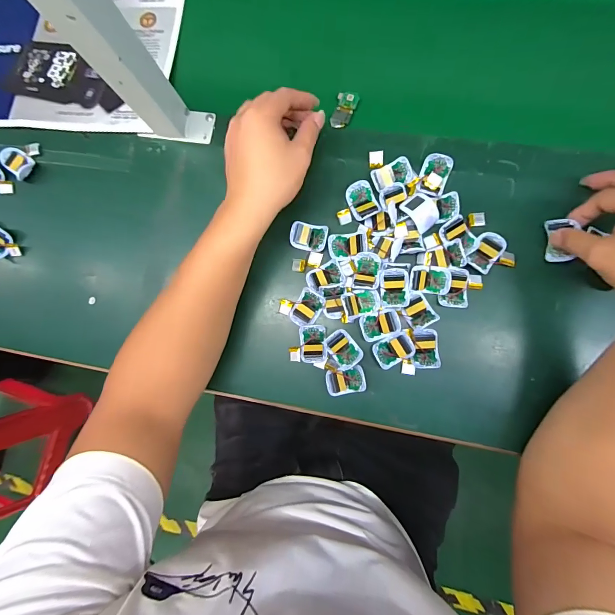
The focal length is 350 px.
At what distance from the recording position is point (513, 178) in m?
0.381

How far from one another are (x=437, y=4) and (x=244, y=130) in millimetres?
294

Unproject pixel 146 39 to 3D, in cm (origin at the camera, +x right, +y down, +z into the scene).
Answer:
(-21.4, -35.7, 46.2)

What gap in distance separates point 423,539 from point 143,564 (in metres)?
0.405

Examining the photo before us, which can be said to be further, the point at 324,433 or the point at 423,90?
the point at 324,433

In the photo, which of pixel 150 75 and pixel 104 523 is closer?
pixel 104 523

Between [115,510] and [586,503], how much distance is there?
374 millimetres

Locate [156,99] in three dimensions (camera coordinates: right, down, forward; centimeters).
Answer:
(-16.2, -22.3, 37.1)

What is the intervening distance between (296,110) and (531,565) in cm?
48.8

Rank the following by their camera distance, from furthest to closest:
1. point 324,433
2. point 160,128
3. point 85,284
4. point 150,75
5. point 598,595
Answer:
point 85,284 > point 324,433 > point 160,128 > point 150,75 > point 598,595

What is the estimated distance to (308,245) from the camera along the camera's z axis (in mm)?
400

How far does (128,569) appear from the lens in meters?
0.240

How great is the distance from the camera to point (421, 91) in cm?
44.5

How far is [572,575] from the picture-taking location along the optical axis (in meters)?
0.281

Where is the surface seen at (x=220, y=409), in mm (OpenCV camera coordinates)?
(-143, 166, 566)

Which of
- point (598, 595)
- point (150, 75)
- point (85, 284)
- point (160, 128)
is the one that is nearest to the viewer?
point (598, 595)

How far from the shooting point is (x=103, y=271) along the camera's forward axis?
0.938m

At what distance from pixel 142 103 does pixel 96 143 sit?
5.01 inches

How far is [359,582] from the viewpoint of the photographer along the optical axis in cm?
30.1

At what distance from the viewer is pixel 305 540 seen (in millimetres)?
331

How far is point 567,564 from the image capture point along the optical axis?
28.5cm

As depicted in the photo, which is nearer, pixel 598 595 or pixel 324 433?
pixel 598 595

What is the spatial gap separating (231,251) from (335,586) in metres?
0.307
